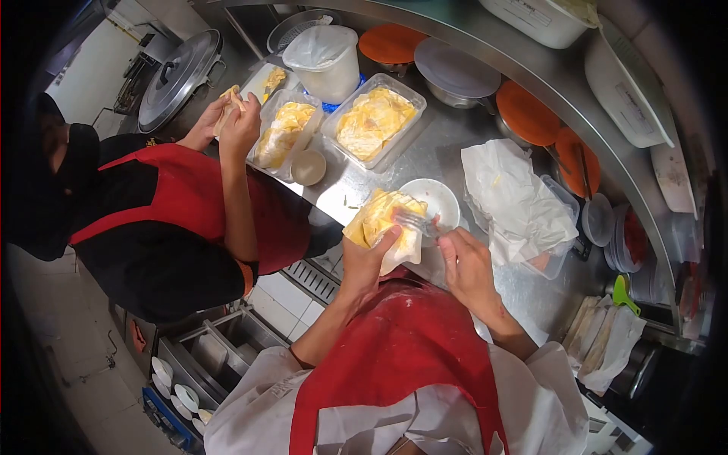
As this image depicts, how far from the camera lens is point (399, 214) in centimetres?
30.6

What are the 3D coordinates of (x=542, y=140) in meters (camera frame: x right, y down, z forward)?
(0.451, -0.229, 0.443)

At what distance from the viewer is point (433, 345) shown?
0.880 ft

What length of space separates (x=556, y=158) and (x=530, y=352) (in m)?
0.457

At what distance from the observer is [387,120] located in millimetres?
545

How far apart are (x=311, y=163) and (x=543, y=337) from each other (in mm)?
844

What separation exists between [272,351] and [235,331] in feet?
4.277

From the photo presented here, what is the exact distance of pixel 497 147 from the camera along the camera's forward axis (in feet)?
1.555

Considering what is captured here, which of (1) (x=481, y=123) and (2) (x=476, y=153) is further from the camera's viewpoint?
(1) (x=481, y=123)

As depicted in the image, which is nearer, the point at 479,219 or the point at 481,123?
the point at 479,219

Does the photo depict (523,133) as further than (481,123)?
No

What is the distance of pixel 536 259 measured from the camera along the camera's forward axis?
1.607 ft

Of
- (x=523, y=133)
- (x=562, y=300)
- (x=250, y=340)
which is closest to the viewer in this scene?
(x=523, y=133)

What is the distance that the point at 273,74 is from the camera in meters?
0.592

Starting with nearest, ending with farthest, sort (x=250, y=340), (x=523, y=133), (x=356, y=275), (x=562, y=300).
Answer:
(x=356, y=275)
(x=523, y=133)
(x=562, y=300)
(x=250, y=340)

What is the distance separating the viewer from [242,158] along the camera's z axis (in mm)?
353

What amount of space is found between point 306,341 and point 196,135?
46.8 centimetres

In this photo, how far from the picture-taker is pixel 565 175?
1.428 feet

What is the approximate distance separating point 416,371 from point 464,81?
0.601m

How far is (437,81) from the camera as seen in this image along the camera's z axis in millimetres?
458

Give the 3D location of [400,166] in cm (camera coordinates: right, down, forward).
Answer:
(8.6, -16.0, 57.4)

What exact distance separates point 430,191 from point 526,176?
0.258 metres

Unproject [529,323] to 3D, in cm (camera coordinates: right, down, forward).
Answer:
(46.7, 26.8, 50.8)
